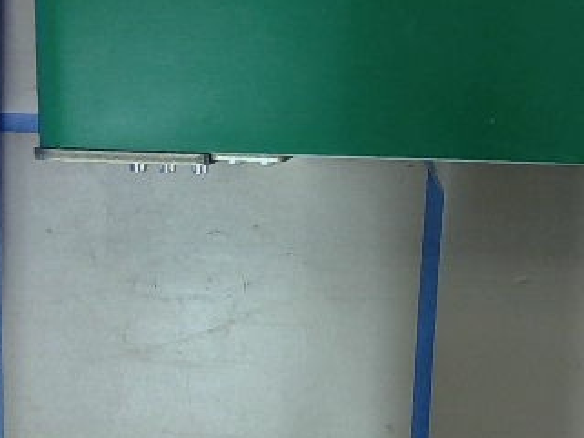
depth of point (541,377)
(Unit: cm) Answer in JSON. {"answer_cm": 45.9}
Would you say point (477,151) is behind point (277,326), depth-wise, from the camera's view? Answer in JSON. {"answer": false}
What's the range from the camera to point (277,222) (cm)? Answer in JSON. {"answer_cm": 46.2}
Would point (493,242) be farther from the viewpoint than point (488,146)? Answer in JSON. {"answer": true}
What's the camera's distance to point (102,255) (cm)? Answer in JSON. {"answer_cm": 47.4}
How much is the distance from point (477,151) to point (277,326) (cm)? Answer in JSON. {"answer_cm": 16.0}
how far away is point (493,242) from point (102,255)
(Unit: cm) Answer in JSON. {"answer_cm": 21.3}
